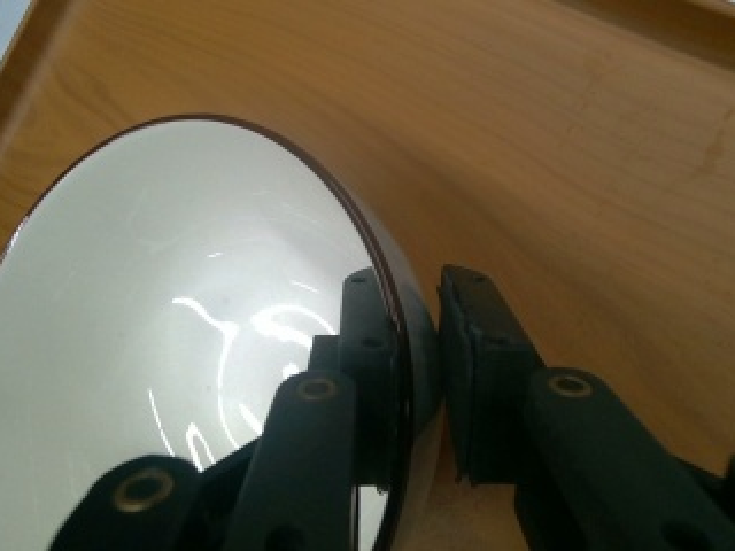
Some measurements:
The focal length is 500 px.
Operator: what depth is the bowl at (171, 345) at
[meters]
Robot: Looks like 0.140 meters.
Operator: What's the camera depth reading for point (198, 412), in meters?
Robot: It's 0.145 meters away.
Operator: Where along the depth axis is point (40, 317), counting from the camera, in meters?
Robot: 0.110 meters.
Operator: How far away does point (637, 141) sit from the point where this was shot, in meters?
Robot: About 0.127 meters.
Operator: distance from camera to point (380, 120), in meters?
Robot: 0.155 meters.
Operator: Say whether point (152, 150) is located less than 0.07 meters from the camera that shot this. (yes/no)
Robot: No
